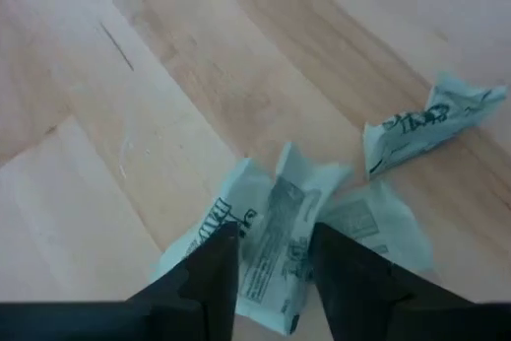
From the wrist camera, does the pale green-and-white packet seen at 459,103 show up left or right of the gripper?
My answer: right.
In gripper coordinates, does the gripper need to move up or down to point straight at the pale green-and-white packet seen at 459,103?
Go up.
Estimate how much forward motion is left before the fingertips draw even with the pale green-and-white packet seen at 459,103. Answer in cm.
Around 1.4 cm to go.
